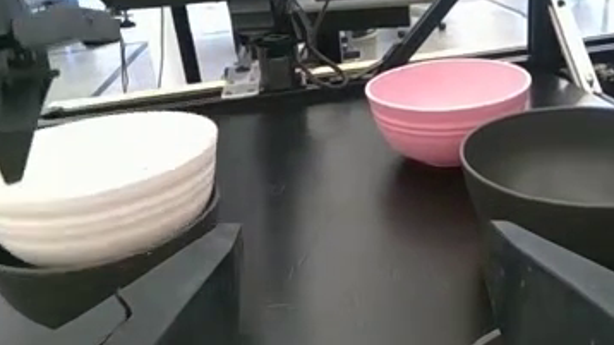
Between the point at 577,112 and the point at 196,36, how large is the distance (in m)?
1.972

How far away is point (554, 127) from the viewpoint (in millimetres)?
415

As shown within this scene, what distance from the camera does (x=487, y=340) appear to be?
21.9 cm

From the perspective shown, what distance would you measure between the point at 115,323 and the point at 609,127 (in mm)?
415

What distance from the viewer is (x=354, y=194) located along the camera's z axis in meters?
0.497

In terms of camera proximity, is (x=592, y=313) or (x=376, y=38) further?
(x=376, y=38)

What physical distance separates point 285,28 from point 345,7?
358 millimetres

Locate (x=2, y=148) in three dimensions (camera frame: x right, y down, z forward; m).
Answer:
(-0.197, -0.016, 0.361)

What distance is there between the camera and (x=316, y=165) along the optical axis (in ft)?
1.848

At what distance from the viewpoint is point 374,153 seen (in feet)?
1.873

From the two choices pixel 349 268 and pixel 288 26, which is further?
pixel 288 26

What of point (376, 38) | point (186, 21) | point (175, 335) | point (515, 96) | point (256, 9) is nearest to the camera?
point (175, 335)

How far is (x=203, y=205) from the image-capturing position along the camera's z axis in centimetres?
35.2

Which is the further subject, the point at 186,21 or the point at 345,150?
the point at 186,21

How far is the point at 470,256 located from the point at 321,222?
12.7 centimetres

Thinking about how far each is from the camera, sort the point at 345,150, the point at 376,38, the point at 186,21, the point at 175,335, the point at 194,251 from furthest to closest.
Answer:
the point at 186,21 > the point at 376,38 > the point at 345,150 > the point at 194,251 > the point at 175,335

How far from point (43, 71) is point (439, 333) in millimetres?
301

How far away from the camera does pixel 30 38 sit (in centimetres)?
32.2

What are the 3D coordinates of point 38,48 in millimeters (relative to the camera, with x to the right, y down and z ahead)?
(-159, -73, 328)

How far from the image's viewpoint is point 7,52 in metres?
0.342

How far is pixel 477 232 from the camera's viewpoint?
420 mm

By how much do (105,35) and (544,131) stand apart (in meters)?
0.320

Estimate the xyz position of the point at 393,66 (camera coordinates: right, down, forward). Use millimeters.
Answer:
(121, -149, 769)
